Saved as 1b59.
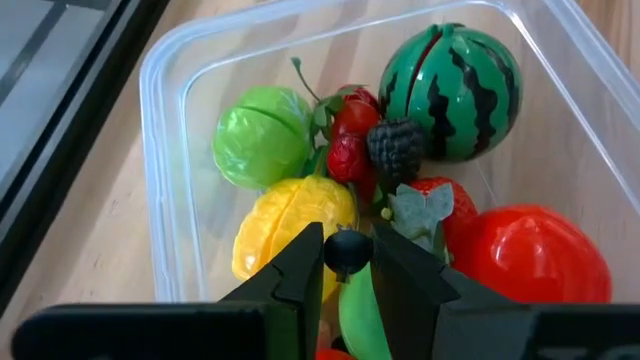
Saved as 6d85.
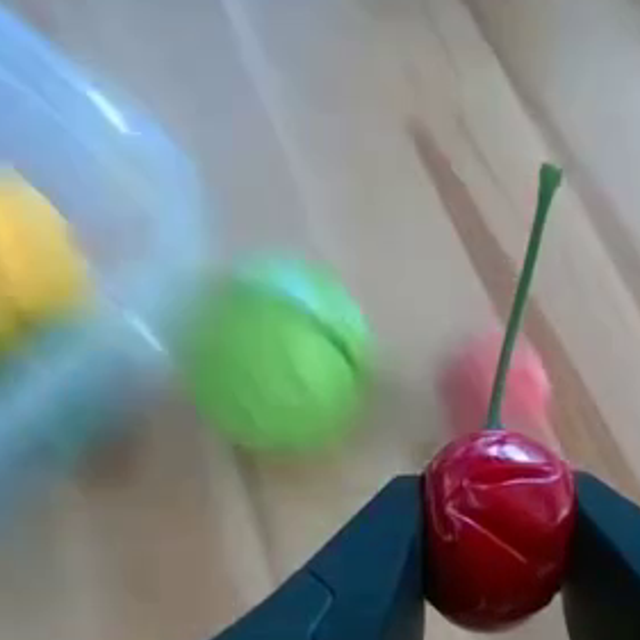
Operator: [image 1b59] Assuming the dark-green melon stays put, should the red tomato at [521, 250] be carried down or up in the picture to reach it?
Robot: up
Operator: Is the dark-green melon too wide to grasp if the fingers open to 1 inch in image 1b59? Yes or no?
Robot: Yes.
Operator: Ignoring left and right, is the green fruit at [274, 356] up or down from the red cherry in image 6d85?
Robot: up
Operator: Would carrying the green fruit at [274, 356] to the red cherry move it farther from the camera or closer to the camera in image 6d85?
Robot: closer
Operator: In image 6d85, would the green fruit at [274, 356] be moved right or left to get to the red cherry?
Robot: right
